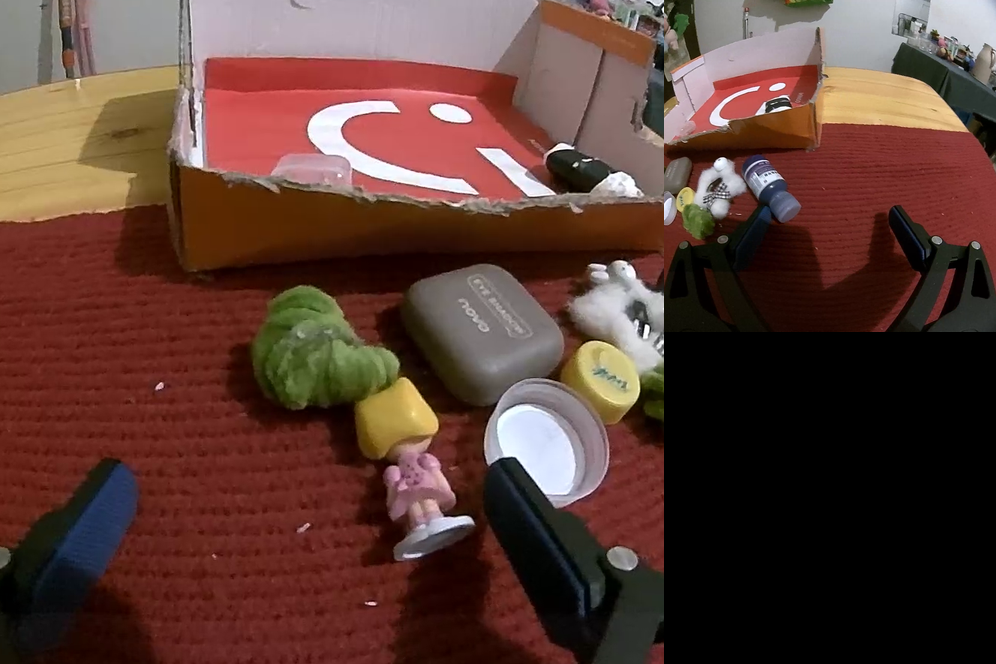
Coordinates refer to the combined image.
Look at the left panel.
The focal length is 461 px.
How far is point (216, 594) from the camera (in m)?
0.100
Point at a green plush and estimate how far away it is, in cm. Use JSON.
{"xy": [315, 351], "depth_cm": 12.3}
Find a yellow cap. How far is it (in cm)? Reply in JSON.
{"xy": [600, 380], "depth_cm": 13.6}
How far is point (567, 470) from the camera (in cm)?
12.6
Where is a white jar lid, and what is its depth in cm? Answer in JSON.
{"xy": [545, 441], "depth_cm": 13.2}
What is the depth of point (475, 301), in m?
0.147
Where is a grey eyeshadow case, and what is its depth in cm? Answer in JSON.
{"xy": [481, 332], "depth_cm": 13.9}
